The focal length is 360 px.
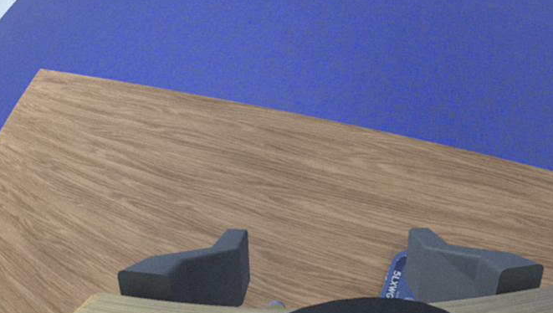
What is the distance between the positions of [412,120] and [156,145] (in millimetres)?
1256

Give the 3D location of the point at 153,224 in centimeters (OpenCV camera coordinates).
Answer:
(-15.4, 8.5, 43.2)

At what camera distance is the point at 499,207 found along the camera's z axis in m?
0.349

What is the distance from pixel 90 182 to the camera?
486 millimetres

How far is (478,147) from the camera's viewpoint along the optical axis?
1357 millimetres

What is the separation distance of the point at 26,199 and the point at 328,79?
1.424 m

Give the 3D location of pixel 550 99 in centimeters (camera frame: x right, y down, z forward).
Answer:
(130.3, -27.4, 137.6)

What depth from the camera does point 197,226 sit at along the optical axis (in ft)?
1.372

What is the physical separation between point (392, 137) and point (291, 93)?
4.268 ft

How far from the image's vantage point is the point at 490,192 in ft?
1.177

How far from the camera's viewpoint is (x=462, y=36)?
1654 millimetres

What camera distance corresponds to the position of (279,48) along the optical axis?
1.848m

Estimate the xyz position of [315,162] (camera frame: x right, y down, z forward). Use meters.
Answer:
(0.046, 0.007, 0.425)

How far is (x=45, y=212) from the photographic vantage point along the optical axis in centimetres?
48.1

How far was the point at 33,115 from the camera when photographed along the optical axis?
59.8 centimetres
